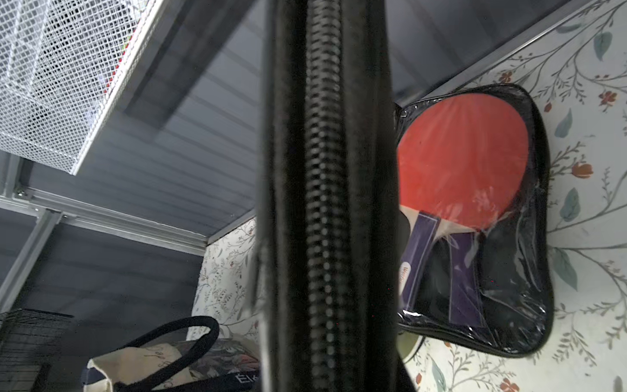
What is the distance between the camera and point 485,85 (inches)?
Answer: 13.0in
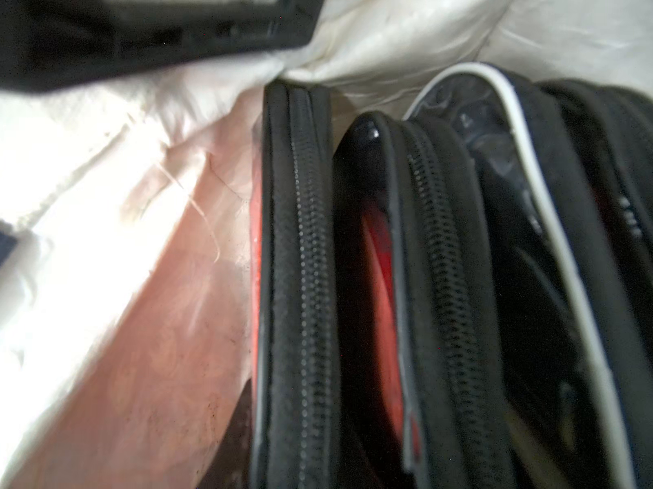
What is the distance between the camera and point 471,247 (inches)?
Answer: 2.7in
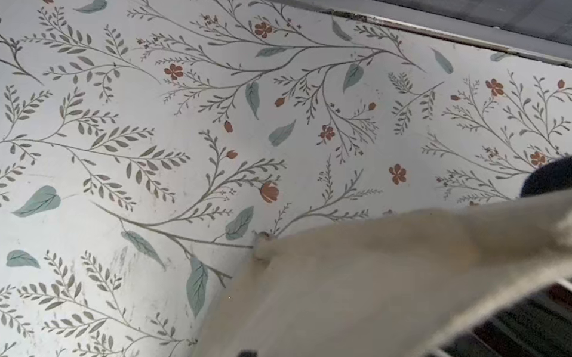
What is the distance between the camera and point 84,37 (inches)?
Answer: 12.9in
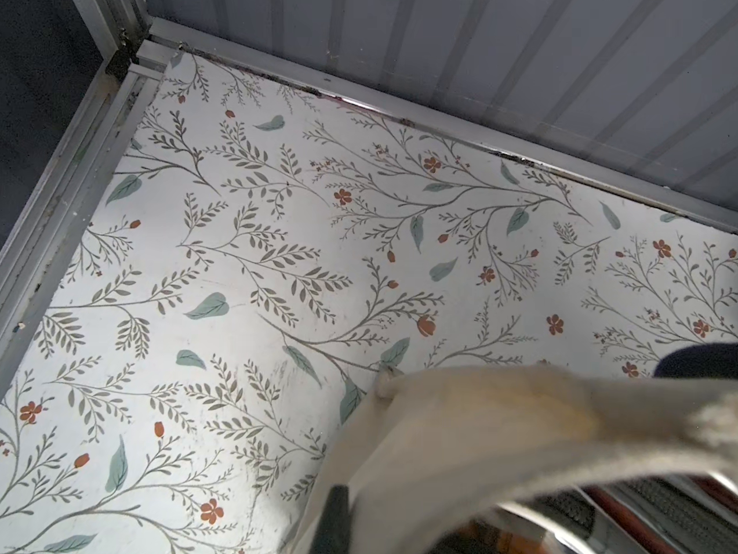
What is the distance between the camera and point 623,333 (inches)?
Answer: 14.2in
